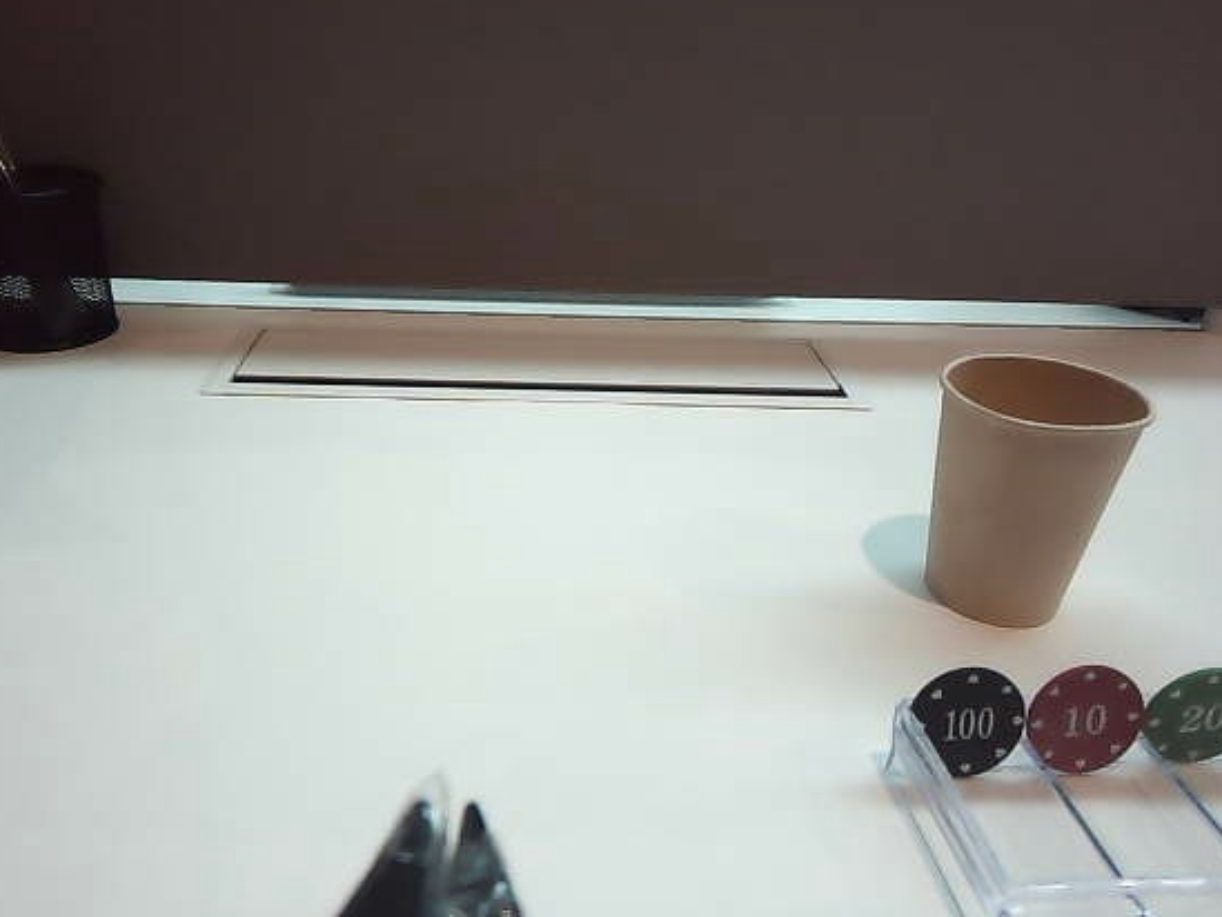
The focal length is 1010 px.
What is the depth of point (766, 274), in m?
0.695
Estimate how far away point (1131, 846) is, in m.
0.305
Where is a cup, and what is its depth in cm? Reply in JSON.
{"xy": [1038, 441], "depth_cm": 36.2}
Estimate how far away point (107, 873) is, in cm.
28.4
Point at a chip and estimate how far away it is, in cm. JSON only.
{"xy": [969, 708], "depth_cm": 31.9}
